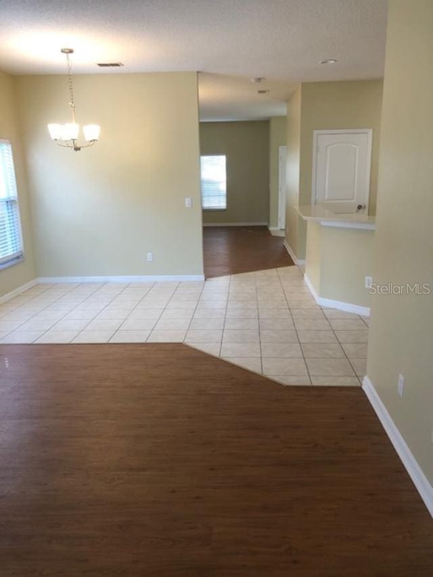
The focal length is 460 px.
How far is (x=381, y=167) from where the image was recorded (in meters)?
2.86

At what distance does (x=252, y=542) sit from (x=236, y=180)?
11.0 m

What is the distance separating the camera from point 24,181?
6141 millimetres

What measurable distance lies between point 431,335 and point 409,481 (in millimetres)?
778

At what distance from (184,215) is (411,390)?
4.45m

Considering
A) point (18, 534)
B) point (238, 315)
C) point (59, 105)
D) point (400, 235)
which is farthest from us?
point (59, 105)

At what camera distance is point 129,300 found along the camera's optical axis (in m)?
5.59

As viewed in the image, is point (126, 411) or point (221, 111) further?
point (221, 111)

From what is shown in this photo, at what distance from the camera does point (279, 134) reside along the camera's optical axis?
10.6m

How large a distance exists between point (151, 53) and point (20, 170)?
2451 millimetres

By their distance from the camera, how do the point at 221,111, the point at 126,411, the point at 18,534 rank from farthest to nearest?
the point at 221,111, the point at 126,411, the point at 18,534

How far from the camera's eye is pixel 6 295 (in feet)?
18.7

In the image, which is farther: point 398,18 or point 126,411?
point 126,411

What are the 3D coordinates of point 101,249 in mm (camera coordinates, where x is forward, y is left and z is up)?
(6453, 1598, 537)

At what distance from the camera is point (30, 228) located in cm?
633

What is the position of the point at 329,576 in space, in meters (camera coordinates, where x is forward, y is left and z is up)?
(1.79, -0.43, -1.11)

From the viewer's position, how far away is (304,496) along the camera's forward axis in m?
2.23

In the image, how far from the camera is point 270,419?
2922 millimetres

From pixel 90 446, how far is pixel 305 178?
531cm

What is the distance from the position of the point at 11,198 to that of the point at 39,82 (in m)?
1.52

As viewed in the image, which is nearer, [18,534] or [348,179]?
[18,534]

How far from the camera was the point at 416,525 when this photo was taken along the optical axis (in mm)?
2021

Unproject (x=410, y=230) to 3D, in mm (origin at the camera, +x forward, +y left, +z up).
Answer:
(2359, -988, 296)
